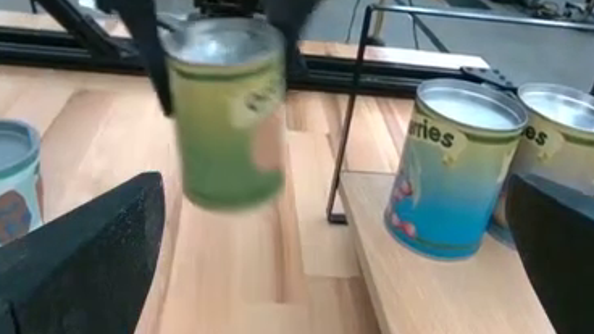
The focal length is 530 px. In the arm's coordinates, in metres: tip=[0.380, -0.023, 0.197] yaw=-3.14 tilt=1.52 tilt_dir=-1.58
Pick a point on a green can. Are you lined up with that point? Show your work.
Green can: pixel (242, 76)
Spot straight below the gripper: below the image
Gap right in the image ≈ -0.031 m
Gap up in the image ≈ 0.143 m
Image right, in the arm's axes = (cos(yaw), sin(yaw)) = (cos(-3.14), sin(-3.14)) = (-1.000, -0.002)
Image up, in the arm's axes = (-sin(yaw), cos(yaw)) = (0.002, -1.000)
Move = gap right × image right + gap up × image up = -0.031 × (-1.000, -0.002) + 0.143 × (0.002, -1.000) = (0.031, -0.143) m
New position = tip + move = (0.380, -0.023) + (0.031, -0.143) = (0.411, -0.166) m
Distance to move = √(0.031² + (-0.143)²) = 0.146 m
Lined up (within 0.02 m)? 0.146 ≥ 0.02, so no
